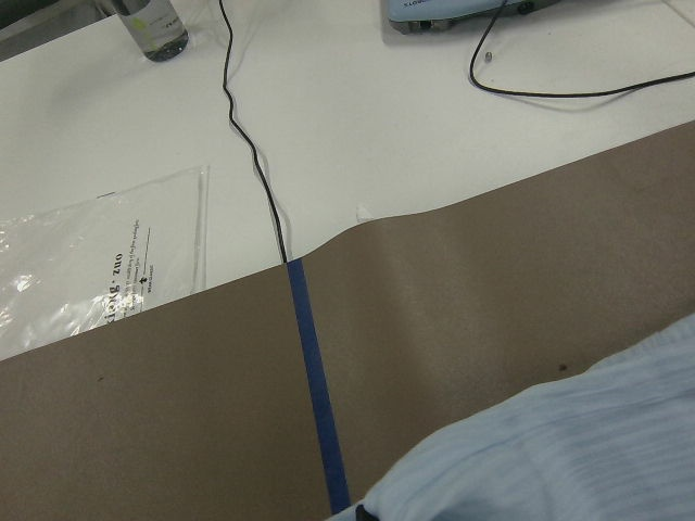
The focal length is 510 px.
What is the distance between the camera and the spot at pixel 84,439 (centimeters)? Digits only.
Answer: 29.3
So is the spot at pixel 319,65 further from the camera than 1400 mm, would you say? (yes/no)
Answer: No.
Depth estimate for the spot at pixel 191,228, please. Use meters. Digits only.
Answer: 0.511
